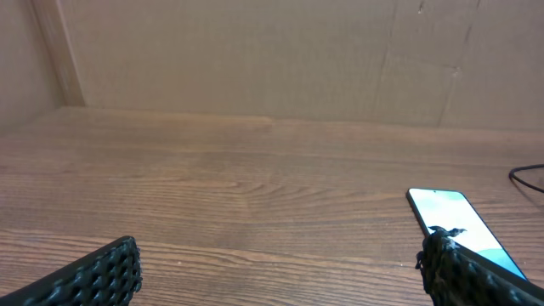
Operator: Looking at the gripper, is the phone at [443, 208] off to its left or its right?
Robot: right
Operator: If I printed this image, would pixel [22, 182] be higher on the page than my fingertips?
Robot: yes
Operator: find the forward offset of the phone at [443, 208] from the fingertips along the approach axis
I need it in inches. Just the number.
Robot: 8.4
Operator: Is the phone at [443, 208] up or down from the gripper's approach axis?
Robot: down
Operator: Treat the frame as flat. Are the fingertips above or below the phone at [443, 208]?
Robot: below
